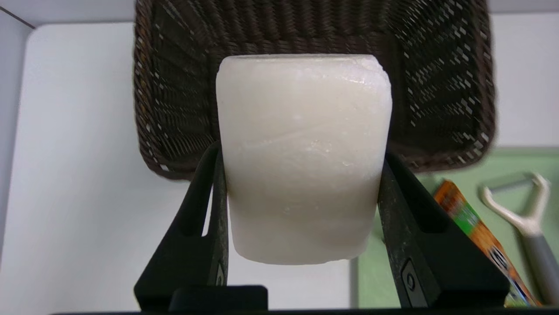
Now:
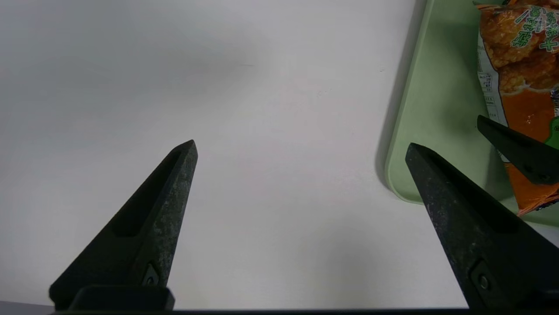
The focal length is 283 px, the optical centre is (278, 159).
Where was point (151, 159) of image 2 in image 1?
out of view
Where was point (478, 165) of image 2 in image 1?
out of view
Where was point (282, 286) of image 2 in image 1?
out of view
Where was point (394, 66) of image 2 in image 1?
[347, 277]
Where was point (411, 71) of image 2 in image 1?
[362, 280]
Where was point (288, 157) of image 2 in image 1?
out of view
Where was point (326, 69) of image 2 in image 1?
[290, 291]
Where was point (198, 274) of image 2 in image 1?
out of view
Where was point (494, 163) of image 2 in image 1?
out of view
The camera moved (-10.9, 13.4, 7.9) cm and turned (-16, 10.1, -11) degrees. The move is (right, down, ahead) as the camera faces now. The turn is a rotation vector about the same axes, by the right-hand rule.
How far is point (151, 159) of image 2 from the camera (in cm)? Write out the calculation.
Same point in image 1: out of view, so can't triangulate
Depth by eye ~ 25.8 cm
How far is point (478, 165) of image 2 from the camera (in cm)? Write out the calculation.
Same point in image 1: out of view, so can't triangulate
Depth by eye ~ 29.0 cm
